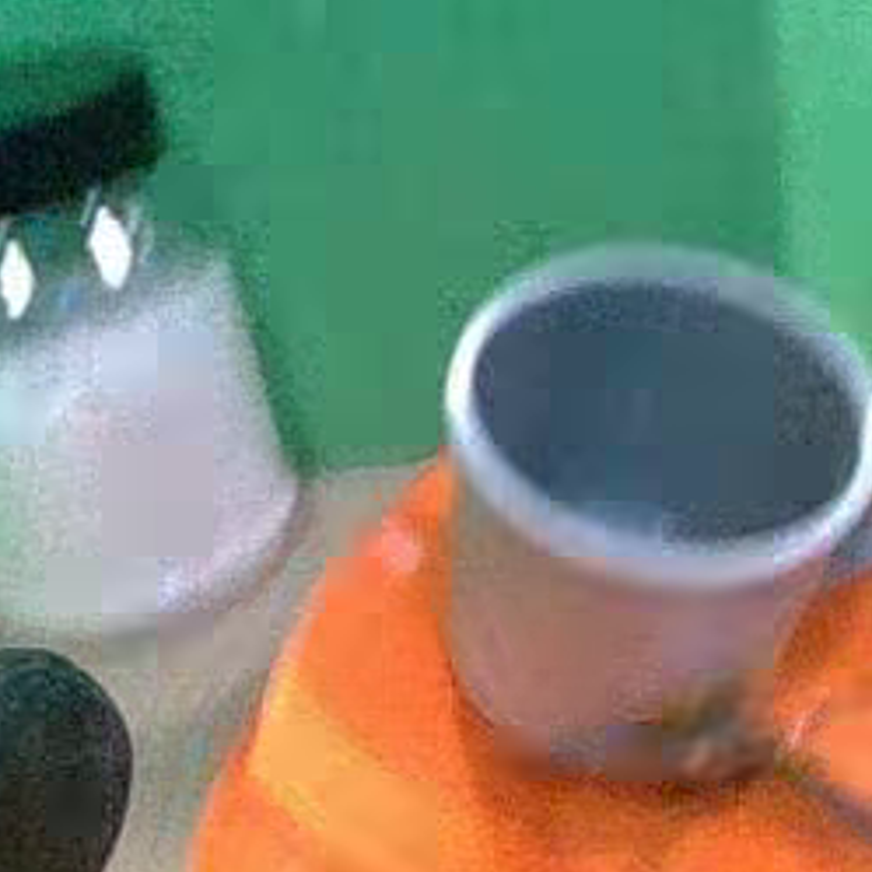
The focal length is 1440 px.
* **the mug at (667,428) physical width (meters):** 0.10
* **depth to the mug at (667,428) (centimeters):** 31
